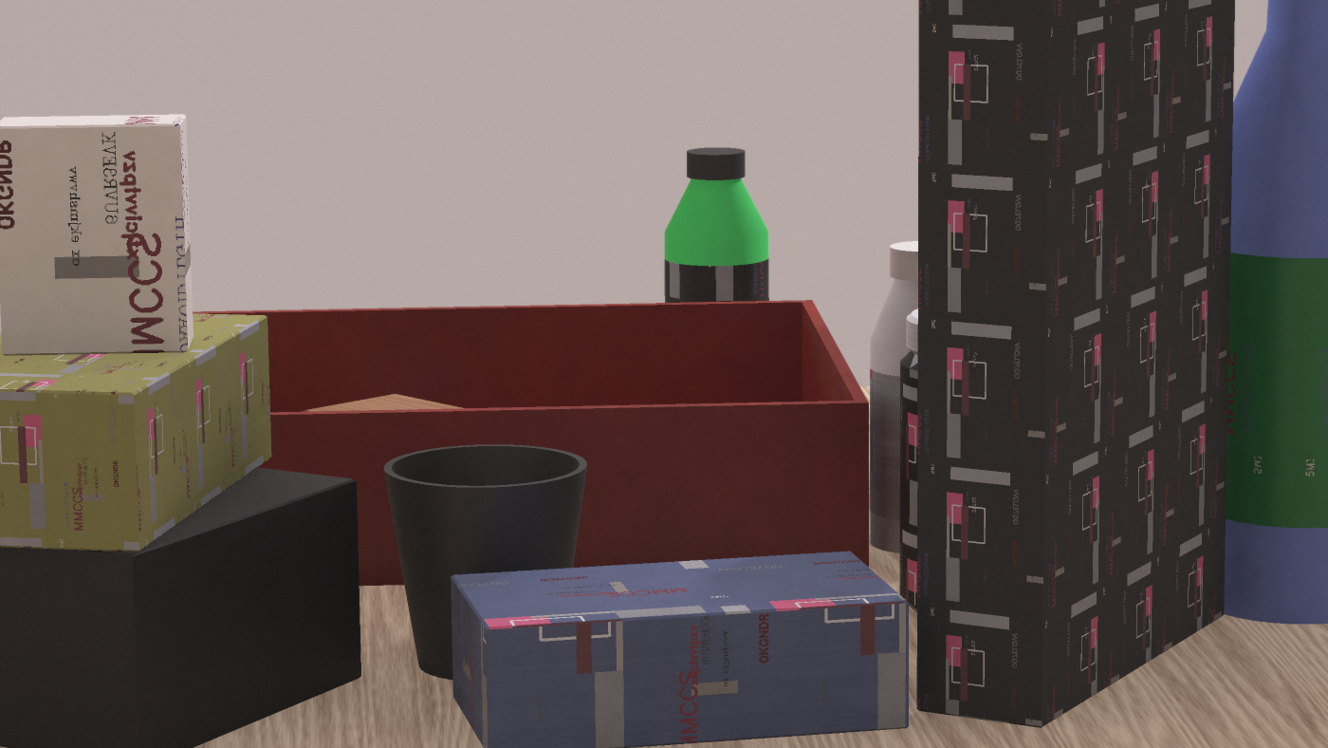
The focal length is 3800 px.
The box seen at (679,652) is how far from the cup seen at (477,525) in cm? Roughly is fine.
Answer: 11
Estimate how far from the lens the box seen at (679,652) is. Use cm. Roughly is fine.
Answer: 137
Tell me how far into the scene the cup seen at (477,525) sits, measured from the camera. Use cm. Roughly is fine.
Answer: 144
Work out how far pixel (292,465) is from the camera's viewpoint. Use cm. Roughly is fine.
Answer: 161
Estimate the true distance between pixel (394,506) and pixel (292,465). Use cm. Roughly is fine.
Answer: 15
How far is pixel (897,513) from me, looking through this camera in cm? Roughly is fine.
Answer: 166
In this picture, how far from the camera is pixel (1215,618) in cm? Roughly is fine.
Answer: 154
